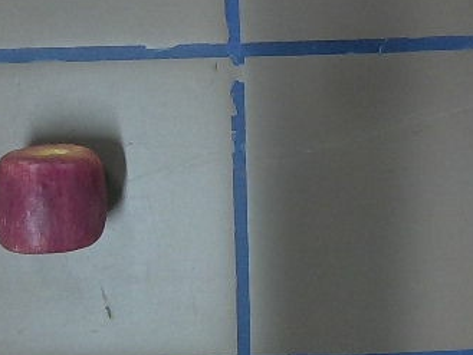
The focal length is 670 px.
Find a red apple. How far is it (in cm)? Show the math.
Position in the image: (48, 186)
Edges: (45, 146), (52, 252)
Span in the image = √((52 - 45)² + (252 - 146)²) = 106 px
True span ≈ 7.1 cm
Depth = focal length · true span / span in the image = 670 · 7.1 / 106 = 44.9 cm
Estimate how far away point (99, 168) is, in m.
0.460
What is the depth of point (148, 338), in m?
0.514
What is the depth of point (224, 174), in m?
0.489
